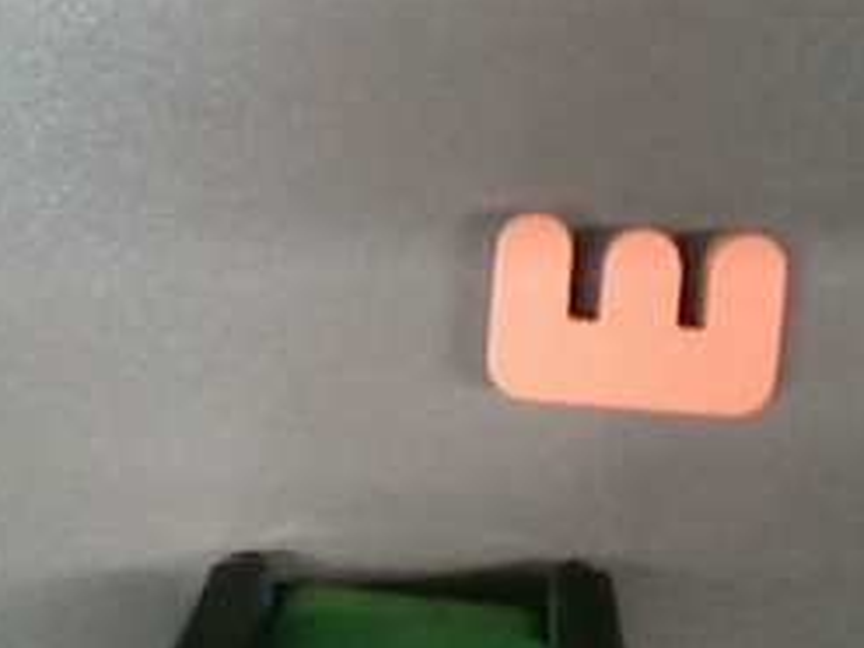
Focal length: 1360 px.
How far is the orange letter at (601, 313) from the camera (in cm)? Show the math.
Actual size: about 3.1 cm
Opposite edges: (495, 304), (781, 329)
Size in pixels = sqrt((781 - 495)^2 + (329 - 304)^2) = 287 px
Depth = focal length * actual size / size in pixels = 1360 * 3.1 / 287 = 14.7 cm
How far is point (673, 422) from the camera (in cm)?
15.7
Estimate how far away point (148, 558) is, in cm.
15.9
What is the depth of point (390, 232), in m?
0.16
